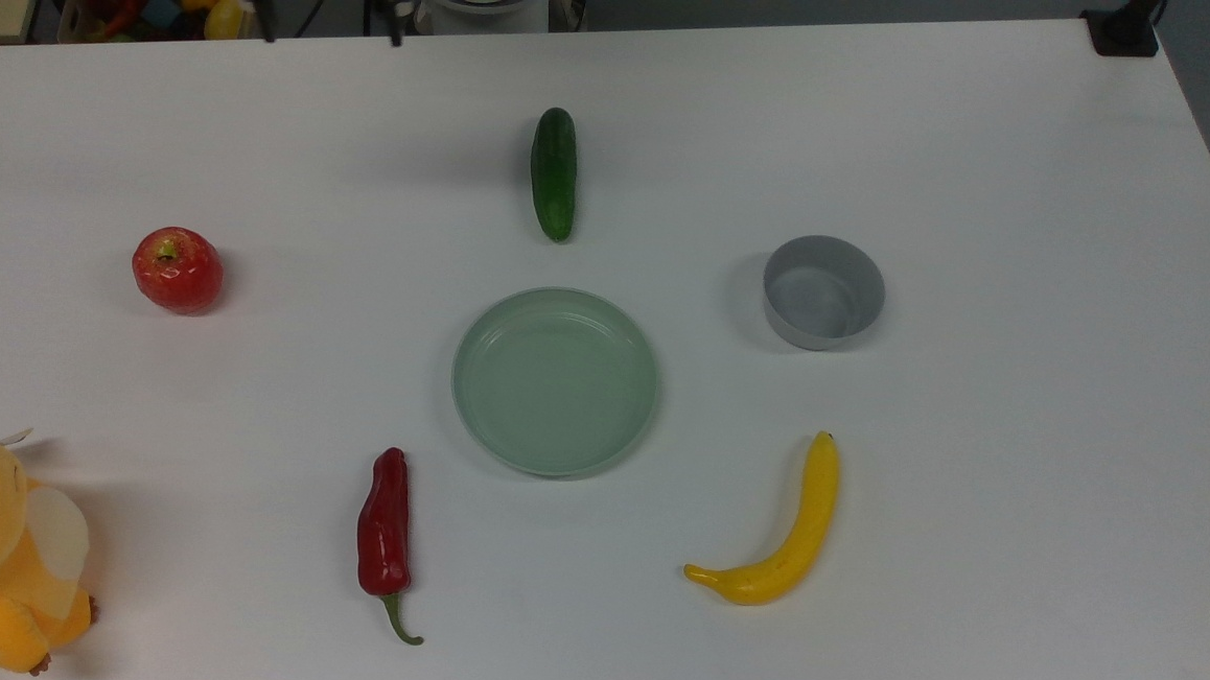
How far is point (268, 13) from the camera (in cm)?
66.7
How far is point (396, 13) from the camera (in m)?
0.656
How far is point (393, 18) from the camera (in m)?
0.655
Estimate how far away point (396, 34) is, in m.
0.668
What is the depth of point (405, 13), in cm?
66.2
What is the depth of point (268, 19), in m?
0.668
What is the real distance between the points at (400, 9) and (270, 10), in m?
0.099
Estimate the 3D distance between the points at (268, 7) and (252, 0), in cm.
1.8
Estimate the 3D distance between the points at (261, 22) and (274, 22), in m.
0.019
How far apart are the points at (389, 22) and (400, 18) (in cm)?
0.9
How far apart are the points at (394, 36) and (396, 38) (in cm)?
0.2
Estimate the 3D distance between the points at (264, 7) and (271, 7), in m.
0.014
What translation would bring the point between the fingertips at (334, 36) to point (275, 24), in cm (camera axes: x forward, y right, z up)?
-0.3, -4.3, 0.7
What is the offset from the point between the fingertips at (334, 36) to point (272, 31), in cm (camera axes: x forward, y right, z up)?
-0.9, -4.3, 0.0
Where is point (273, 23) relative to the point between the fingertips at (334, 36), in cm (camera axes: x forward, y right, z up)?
-0.7, -4.3, 0.7
